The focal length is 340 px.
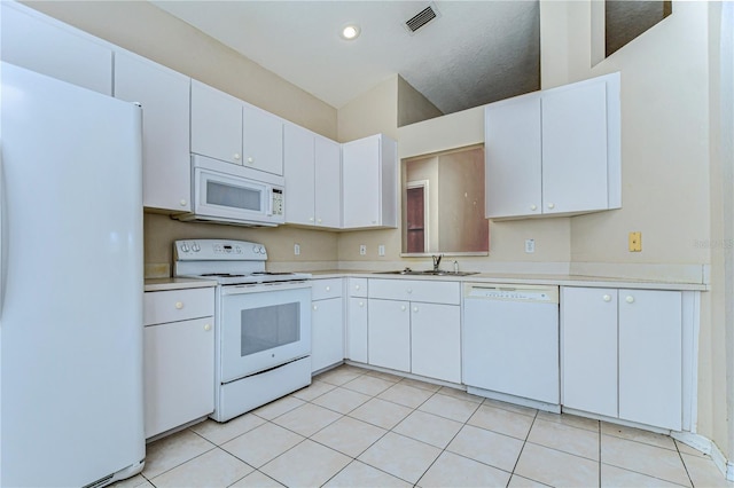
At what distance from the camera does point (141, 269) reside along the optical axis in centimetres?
161

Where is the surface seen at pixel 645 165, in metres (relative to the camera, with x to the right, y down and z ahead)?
(1.70, -0.48, 2.05)

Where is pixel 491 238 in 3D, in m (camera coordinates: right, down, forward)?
(1.10, -0.05, 2.96)

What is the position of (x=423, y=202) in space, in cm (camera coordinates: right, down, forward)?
(58, -43, 344)

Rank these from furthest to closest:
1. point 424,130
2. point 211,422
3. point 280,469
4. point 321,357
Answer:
point 424,130 → point 321,357 → point 211,422 → point 280,469

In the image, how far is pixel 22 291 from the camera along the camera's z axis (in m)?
1.28

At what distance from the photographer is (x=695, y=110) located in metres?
1.79

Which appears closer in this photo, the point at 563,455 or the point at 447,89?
the point at 563,455

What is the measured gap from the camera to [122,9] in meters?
2.20

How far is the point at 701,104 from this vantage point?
5.78 feet

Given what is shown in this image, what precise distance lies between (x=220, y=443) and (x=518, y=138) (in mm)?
2856

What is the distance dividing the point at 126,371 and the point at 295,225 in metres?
1.84

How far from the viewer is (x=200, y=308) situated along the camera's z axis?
201cm

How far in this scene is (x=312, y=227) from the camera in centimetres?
337

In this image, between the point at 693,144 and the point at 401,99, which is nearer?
the point at 693,144

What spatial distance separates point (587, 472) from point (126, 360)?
87.4 inches

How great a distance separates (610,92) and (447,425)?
7.86 ft

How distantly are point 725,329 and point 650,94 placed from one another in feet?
4.47

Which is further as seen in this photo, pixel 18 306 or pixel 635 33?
pixel 635 33

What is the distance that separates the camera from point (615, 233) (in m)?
2.22

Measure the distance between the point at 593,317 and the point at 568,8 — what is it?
92.6 inches

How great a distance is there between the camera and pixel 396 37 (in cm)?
306

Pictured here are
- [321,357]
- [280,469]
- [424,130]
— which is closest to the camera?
[280,469]
